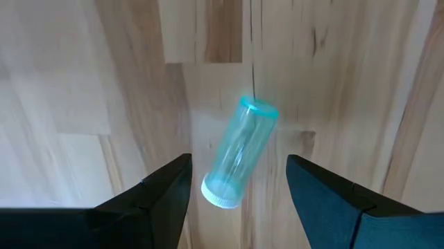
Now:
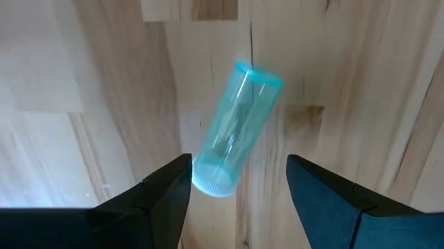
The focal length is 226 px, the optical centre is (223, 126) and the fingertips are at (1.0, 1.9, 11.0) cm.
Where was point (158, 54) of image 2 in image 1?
[176, 88]
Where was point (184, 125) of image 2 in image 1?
[196, 147]
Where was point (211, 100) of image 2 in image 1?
[220, 126]
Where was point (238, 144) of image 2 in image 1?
[242, 163]
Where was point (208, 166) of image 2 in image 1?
[217, 182]
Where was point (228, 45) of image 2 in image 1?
[234, 82]
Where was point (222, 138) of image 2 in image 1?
[229, 158]
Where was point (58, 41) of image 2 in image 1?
[93, 75]
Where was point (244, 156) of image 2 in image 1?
[248, 174]
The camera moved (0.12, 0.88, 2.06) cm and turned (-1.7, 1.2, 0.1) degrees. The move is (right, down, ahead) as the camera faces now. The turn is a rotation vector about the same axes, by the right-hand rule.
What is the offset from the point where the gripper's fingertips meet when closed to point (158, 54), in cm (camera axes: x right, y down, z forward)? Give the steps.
Same point in image 1: (176, 88)
Lens distortion: small
With the camera's turn undone = (176, 88) rotated by (1.7, -1.2, -0.1) degrees = (171, 81)
Parallax in y = 81 - 54 = 27 px
Pixels from centre = 81 - 126 = -45 px
Depth = (focal length * move down - pixels from centre * move ahead) / parallax = (226 * 0.88 - (-45) * 2.06) / 27 = (198.88 - (-92.7)) / 27 = 291.58 / 27 = 10.8 cm
Right of the camera = (x - centre x) * depth / focal length = (158 - 223) * 10.8 / 226 = -3.1 cm
Down from the camera = (y - centre y) * depth / focal length = (54 - 126) * 10.8 / 226 = -3.4 cm
Offset = (right, down, depth) - fingertips = (-3.1, -3.4, 10.8) - (1.0, 1.9, 11.0) = (-4.1, -5.3, -0.2) cm
Between the fingers? no
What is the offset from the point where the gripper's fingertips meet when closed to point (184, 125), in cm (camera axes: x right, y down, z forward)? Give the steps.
Same point in image 1: (196, 147)
Lens distortion: small
With the camera's turn undone = (196, 147) rotated by (1.7, -1.2, -0.1) degrees = (191, 140)
Parallax in y = 140 - 125 = 15 px
Pixels from centre = 140 - 126 = 14 px
Depth = (focal length * move down - pixels from centre * move ahead) / parallax = (226 * 0.88 - 14 * 2.06) / 15 = (198.88 - 28.84) / 15 = 170.04 / 15 = 11.3 cm
Right of the camera = (x - centre x) * depth / focal length = (184 - 223) * 11.3 / 226 = -2.0 cm
Down from the camera = (y - centre y) * depth / focal length = (125 - 126) * 11.3 / 226 = -0.1 cm
Offset = (right, down, depth) - fingertips = (-2.0, -0.1, 11.3) - (1.0, 1.9, 11.0) = (-3.0, -2.0, 0.3) cm
Between the fingers? maybe
